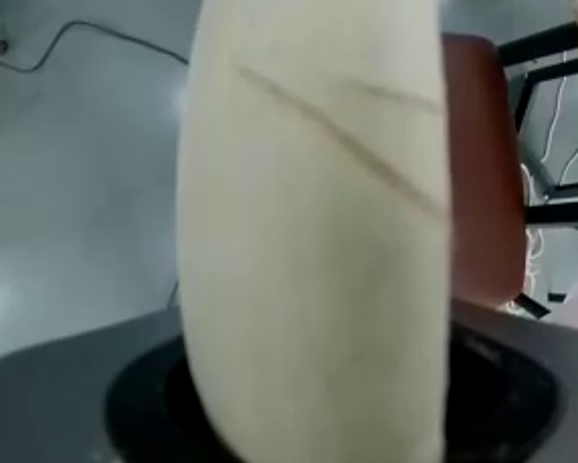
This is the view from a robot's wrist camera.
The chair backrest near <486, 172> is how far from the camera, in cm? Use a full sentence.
The range from the camera to the chair backrest near <486, 172> is 32.3 cm.
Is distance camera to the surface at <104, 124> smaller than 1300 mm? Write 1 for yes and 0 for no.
1
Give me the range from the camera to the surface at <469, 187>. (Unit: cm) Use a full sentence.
The camera is separated from the surface at <469, 187> by 32.1 cm.
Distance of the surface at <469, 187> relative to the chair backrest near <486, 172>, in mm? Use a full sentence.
From the chair backrest near <486, 172> to the surface at <469, 187> it is 33 mm.
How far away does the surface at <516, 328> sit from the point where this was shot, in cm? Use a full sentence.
Seen from the camera, the surface at <516, 328> lies at a depth of 6.9 cm.
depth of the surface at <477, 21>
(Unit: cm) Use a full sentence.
The camera sees the surface at <477, 21> at a depth of 72.2 cm.
